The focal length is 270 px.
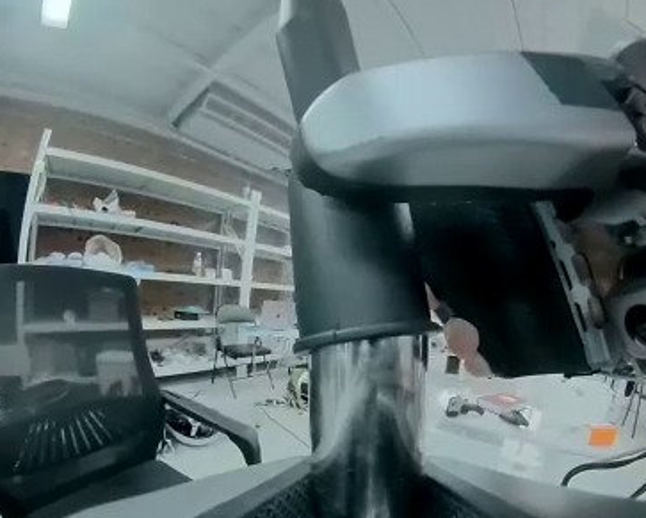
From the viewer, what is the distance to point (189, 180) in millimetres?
3277

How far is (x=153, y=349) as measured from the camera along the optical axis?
2.702 m

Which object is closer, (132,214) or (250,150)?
(132,214)

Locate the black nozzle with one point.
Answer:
(330, 234)

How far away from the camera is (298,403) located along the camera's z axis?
6.942 ft

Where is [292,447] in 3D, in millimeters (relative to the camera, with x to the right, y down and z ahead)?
(-235, 1209, 1490)

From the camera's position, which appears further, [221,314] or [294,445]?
[221,314]

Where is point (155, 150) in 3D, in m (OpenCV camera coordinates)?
(-1.916, -1.309, 2.972)

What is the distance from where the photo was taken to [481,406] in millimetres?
1179

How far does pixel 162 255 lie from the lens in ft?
9.753

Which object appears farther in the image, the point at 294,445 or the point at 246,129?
the point at 246,129

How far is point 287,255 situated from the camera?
143.28 inches

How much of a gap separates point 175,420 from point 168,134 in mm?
3014

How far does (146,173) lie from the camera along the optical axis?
2.307 m

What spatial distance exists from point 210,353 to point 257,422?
1373 mm

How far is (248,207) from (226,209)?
1.326 ft

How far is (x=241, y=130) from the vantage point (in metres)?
3.028

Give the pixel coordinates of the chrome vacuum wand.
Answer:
(362,426)

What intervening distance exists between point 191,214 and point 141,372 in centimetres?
295.8
